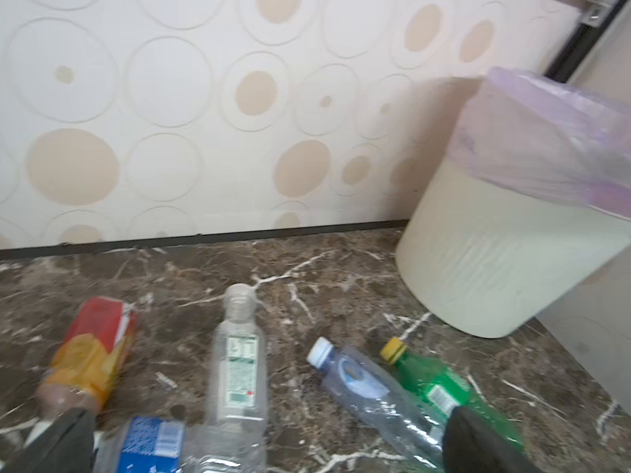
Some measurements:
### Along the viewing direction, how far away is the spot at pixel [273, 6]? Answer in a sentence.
The camera is 39.5 cm from the spot at pixel [273, 6].

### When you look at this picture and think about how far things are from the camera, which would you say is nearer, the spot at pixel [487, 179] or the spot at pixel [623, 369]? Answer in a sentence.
The spot at pixel [487, 179] is the nearer one.

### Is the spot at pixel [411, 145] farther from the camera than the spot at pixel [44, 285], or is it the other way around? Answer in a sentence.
The spot at pixel [411, 145] is further.

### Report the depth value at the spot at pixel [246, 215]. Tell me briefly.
About 59.3 cm.

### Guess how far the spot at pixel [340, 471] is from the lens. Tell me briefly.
37.4 cm from the camera.

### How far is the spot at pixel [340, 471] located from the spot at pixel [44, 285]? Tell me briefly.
Roughly 39.1 cm in a straight line.

